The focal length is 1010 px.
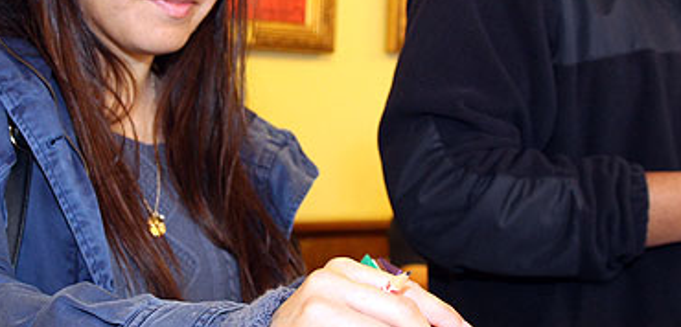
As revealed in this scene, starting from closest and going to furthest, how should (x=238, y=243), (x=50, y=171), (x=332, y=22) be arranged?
(x=50, y=171) → (x=238, y=243) → (x=332, y=22)

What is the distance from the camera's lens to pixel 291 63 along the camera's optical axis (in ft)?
11.7

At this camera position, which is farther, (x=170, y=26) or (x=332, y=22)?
(x=332, y=22)

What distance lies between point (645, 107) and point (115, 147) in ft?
2.72

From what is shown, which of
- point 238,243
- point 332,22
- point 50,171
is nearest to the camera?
point 50,171

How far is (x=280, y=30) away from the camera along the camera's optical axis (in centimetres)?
347

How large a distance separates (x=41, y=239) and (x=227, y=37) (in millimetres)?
517

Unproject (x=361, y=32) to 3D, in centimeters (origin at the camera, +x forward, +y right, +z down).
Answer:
(372, 8, -48)

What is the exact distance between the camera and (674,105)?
5.37ft

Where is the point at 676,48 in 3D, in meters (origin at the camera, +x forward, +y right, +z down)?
(1.65, 0.53, -0.18)

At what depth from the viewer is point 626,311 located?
5.27ft

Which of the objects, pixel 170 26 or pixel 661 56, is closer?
pixel 170 26

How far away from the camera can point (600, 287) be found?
1.58 metres

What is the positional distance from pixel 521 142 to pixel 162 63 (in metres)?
0.55

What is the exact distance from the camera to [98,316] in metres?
0.86

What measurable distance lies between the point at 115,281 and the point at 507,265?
23.7 inches

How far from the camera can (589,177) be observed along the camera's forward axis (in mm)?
1480

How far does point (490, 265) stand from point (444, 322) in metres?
0.77

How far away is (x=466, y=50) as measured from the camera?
1494mm

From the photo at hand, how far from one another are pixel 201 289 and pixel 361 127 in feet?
8.17

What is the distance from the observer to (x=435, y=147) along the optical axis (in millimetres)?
1480

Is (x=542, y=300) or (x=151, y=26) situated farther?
(x=542, y=300)

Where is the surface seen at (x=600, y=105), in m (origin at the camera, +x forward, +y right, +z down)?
(1.58, 0.40, -0.09)
